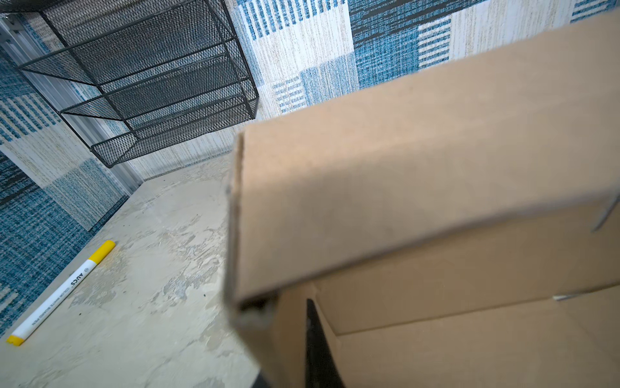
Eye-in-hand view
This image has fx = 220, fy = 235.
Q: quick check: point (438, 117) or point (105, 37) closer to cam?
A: point (438, 117)
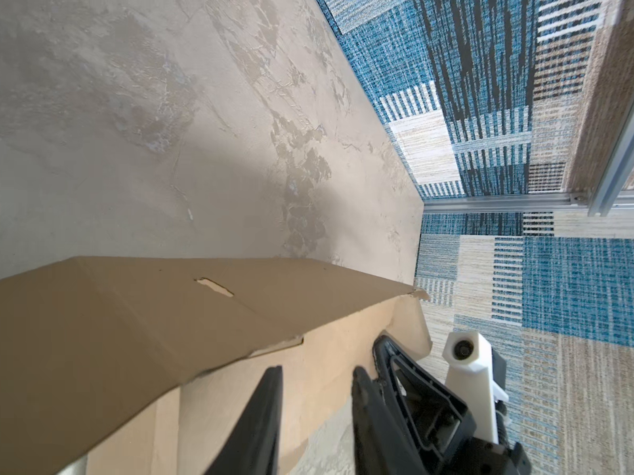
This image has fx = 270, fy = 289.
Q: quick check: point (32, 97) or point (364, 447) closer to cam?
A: point (364, 447)
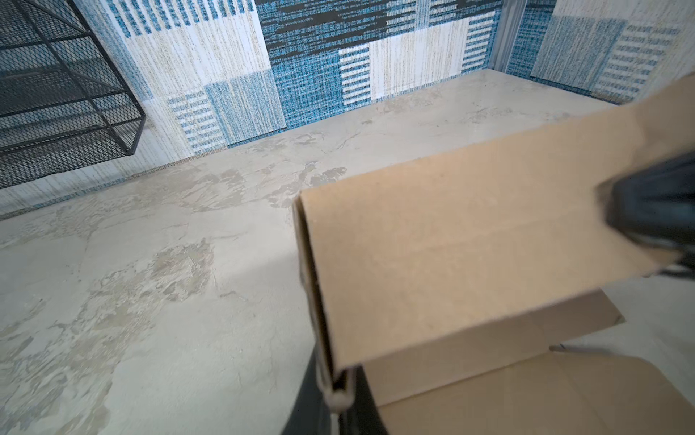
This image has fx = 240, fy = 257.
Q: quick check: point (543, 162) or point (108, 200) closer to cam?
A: point (543, 162)
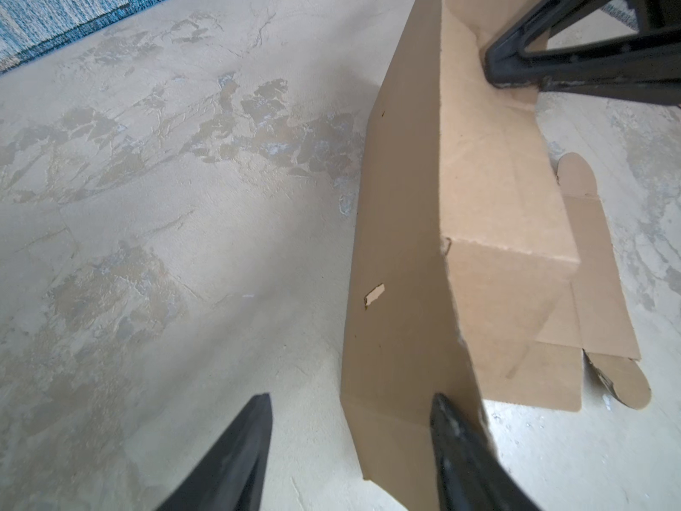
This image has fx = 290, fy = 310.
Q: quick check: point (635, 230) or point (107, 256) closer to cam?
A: point (107, 256)
